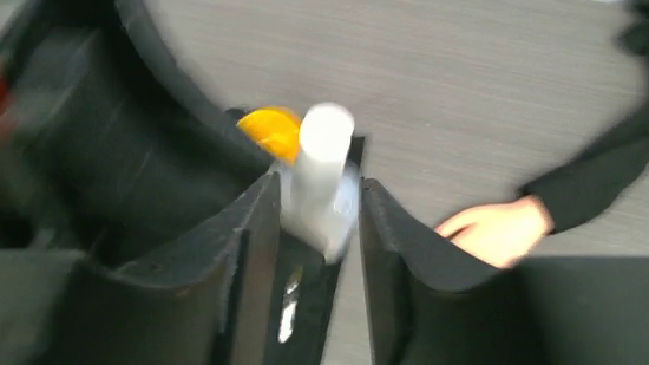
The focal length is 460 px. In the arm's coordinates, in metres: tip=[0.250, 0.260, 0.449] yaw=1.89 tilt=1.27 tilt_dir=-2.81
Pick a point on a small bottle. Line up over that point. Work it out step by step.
Small bottle: pixel (320, 183)
Where the gripper would land: (316, 194)
Gap right in the picture ≈ 0.001 m
Gap up in the picture ≈ 0.003 m
Picture right, in the arm's axes = (cos(yaw), sin(yaw)) = (cos(1.89), sin(1.89)) = (-0.314, 0.949)
Picture up, in the arm's axes = (-sin(yaw), cos(yaw)) = (-0.949, -0.314)
Move = gap right · picture right + gap up · picture up = 0.001 · (-0.314, 0.949) + 0.003 · (-0.949, -0.314) = (-0.003, 0.000) m
Goal = tip + move = (0.250, 0.260) + (-0.003, 0.000) = (0.247, 0.260) m
Distance to move = √((-0.003)² + 0.000²) = 0.003 m
Already lined up (within 0.02 m)? 0.003 < 0.02, so yes
